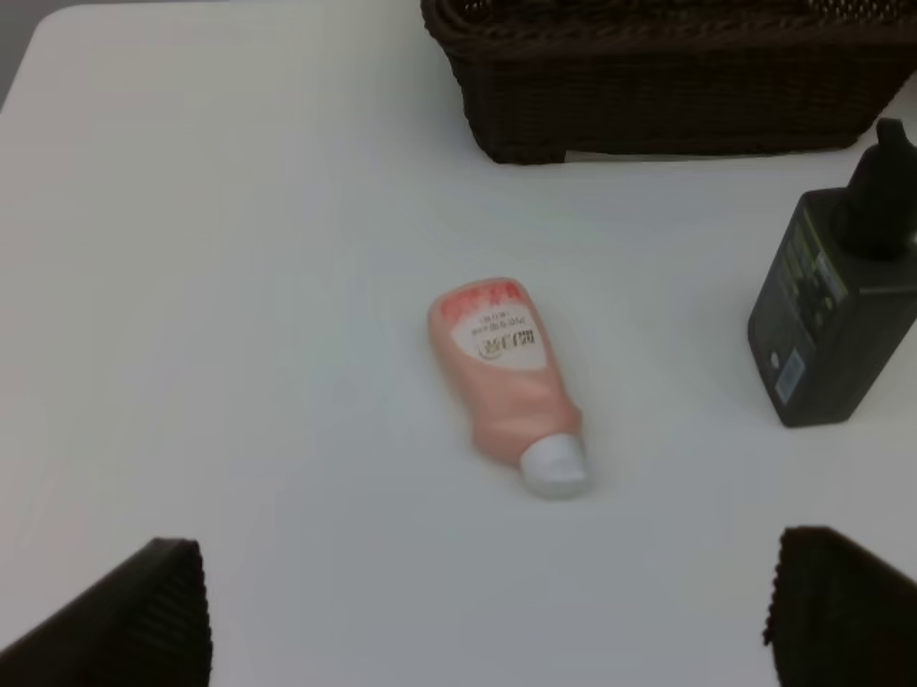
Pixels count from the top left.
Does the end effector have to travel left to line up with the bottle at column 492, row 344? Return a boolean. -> false
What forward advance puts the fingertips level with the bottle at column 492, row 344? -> 11.0 in
